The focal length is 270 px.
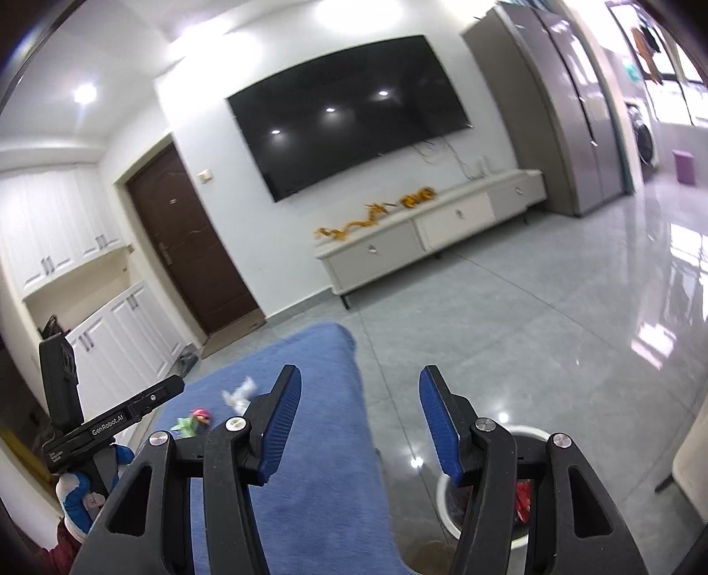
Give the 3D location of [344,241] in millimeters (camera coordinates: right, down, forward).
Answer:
(-98, -371, 1662)

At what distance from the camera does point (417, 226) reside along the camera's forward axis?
1.65 m

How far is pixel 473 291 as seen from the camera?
1345mm

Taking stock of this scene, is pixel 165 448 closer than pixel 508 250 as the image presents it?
Yes

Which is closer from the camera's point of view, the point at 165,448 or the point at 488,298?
the point at 165,448

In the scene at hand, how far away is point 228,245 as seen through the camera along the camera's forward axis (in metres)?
1.80

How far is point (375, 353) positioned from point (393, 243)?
0.74 m

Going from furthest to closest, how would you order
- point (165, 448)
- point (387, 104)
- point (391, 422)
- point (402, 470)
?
1. point (387, 104)
2. point (391, 422)
3. point (402, 470)
4. point (165, 448)

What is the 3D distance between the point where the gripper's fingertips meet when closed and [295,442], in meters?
0.30

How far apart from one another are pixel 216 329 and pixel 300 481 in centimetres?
279.7

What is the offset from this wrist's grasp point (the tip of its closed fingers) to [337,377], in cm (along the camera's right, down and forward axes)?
(-3.9, 9.4, 32.7)

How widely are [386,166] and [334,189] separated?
400 millimetres

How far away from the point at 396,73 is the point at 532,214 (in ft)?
5.06

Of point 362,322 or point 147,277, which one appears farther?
point 147,277

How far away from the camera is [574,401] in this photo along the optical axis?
59.1 centimetres

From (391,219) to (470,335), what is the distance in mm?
939

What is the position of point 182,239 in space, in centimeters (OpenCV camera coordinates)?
(-176.0, -62.3, 225.3)

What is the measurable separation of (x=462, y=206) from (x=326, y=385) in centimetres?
159.1

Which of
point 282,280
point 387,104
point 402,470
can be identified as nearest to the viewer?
point 402,470

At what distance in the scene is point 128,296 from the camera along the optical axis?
5.923 ft

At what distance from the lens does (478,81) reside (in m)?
1.52

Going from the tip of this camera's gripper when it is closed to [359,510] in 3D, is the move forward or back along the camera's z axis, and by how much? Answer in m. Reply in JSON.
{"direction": "forward", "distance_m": 0.104}

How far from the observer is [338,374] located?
464 millimetres

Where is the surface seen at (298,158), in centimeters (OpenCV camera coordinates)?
(-40.1, -93.0, 156.3)

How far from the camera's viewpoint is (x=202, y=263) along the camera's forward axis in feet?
7.80

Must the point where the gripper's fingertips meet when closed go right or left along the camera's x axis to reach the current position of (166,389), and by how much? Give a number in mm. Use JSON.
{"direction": "left", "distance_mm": 181}

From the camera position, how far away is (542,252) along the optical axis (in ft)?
4.46
